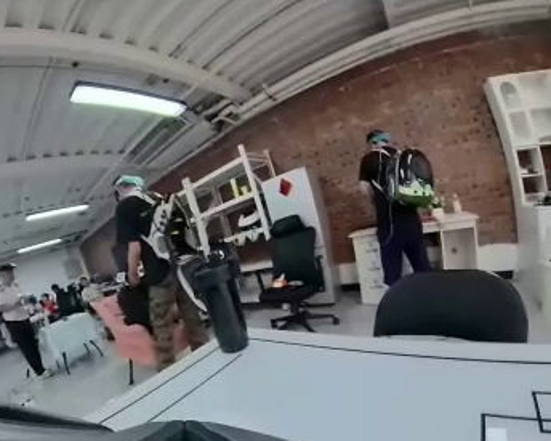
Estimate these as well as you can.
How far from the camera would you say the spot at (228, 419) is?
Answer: around 0.25 metres
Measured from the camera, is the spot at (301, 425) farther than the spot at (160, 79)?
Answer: no
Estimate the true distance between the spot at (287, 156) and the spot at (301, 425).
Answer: around 3.35 metres
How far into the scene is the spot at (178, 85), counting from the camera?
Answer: around 2.70 metres
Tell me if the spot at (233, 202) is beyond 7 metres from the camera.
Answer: no
